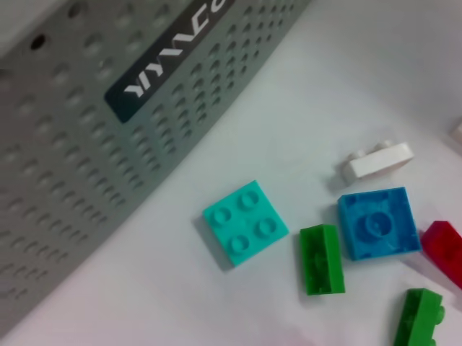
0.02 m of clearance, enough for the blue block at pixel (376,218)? Nope.
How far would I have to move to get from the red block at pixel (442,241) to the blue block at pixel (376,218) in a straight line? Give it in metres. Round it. 0.03
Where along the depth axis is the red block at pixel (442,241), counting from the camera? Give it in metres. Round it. 0.21
